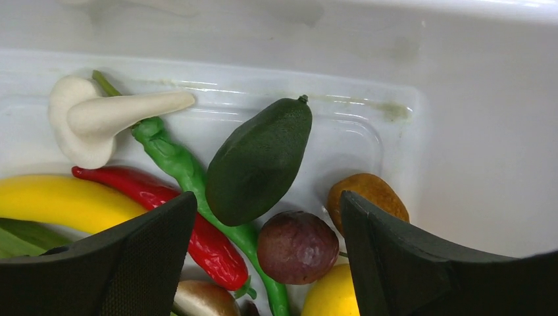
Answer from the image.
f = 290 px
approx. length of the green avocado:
10 cm
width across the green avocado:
5 cm
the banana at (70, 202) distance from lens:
20 cm
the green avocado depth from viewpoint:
18 cm
